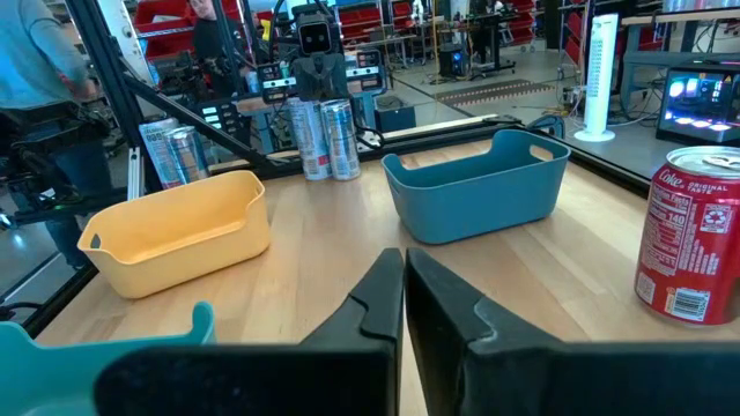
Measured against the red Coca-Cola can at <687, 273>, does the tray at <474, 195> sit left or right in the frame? left
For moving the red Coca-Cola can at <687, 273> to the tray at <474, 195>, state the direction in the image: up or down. up
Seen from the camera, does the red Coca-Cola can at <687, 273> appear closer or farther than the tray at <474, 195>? closer
